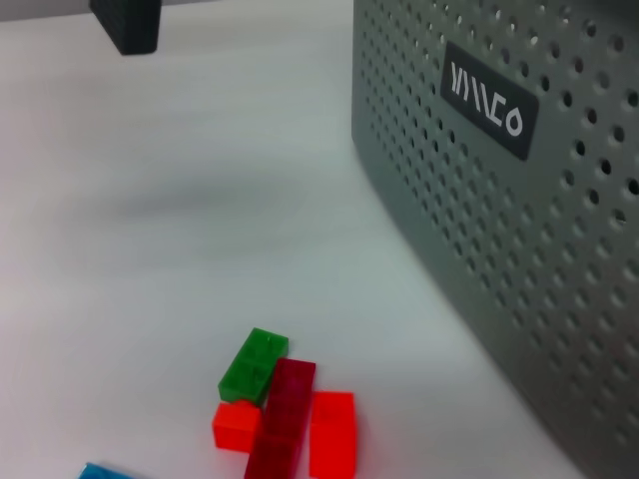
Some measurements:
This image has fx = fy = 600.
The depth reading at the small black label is 8 inches.
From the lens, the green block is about 9 inches away.
